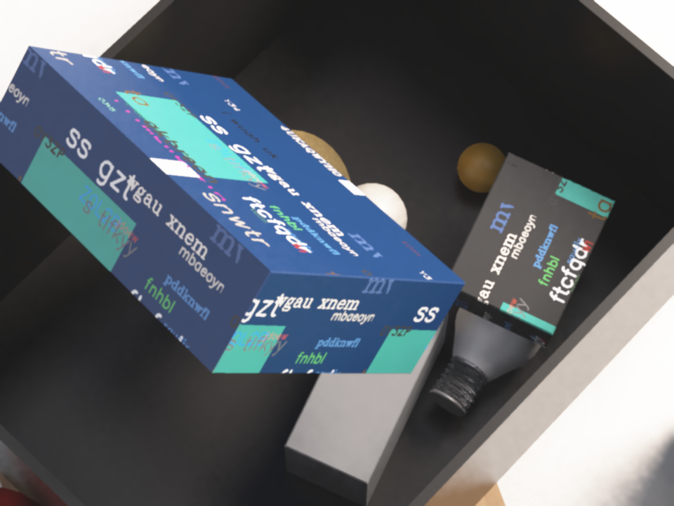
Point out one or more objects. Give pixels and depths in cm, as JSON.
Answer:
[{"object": "box", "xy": [220, 218], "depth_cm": 104.8}]

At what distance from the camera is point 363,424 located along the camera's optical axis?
4.124 ft

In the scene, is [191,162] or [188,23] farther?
[188,23]

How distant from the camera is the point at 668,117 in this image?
4.109 feet

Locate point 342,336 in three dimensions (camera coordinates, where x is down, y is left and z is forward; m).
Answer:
(0.042, -0.003, 1.098)

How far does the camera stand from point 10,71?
1.40 m

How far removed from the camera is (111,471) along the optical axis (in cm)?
130.8

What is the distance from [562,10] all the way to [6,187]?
32.8 centimetres

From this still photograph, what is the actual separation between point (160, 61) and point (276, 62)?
139 mm

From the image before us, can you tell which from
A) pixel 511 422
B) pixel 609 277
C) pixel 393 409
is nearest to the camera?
pixel 511 422

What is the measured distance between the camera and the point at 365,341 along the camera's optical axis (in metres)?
1.11

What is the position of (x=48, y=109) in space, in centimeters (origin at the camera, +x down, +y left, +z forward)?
(-7.2, 14.5, 111.6)

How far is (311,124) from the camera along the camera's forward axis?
4.536 feet

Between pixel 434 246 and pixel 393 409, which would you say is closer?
pixel 393 409

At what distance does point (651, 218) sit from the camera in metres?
1.36

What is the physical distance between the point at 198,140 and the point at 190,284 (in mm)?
108

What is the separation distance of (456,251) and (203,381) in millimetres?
174

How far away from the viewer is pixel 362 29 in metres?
1.40
